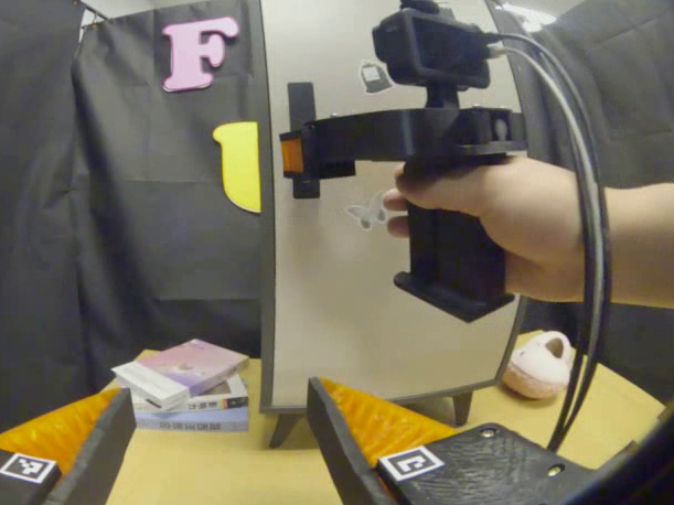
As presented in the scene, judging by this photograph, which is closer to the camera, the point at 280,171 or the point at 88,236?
the point at 280,171

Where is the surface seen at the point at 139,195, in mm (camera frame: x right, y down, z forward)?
(-612, -196, 962)

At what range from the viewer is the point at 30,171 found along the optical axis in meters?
0.711

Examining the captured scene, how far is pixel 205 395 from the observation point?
2.007 feet

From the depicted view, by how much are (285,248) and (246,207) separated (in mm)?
661

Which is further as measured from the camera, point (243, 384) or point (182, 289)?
point (182, 289)

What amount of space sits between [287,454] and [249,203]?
0.800 meters

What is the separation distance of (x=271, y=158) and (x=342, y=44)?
0.204m

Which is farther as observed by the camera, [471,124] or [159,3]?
[159,3]

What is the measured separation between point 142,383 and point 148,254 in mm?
556

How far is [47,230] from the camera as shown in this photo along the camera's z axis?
2.621ft

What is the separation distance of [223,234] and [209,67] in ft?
2.287

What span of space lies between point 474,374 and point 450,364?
7.0 cm

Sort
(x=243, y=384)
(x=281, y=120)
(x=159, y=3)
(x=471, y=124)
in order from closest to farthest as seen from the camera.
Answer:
(x=471, y=124), (x=281, y=120), (x=243, y=384), (x=159, y=3)

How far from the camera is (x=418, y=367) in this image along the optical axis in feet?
1.707

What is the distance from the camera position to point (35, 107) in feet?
2.276

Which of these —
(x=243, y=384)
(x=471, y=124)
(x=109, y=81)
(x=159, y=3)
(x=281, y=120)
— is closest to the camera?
(x=471, y=124)

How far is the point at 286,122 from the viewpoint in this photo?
0.401 metres

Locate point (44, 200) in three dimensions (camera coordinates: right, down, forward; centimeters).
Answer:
(-86.6, -15.9, 78.0)

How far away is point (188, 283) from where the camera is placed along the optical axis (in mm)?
1017

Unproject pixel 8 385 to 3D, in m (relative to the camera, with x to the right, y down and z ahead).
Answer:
(-0.857, 0.500, 0.613)

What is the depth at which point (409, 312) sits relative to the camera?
0.488m

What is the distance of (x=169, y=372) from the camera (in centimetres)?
62.9
